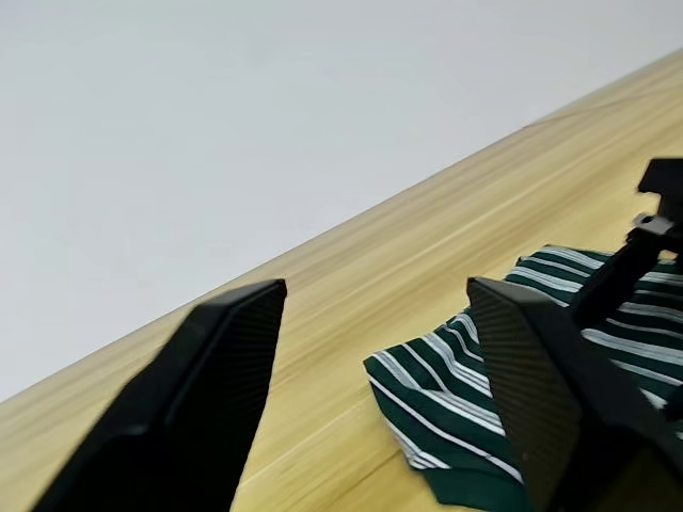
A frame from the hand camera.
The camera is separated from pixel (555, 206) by 409mm.
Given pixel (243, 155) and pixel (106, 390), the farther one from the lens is pixel (243, 155).
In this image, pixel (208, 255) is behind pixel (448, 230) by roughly 122mm.
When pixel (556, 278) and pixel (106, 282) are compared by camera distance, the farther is pixel (106, 282).
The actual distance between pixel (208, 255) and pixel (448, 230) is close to 413mm.
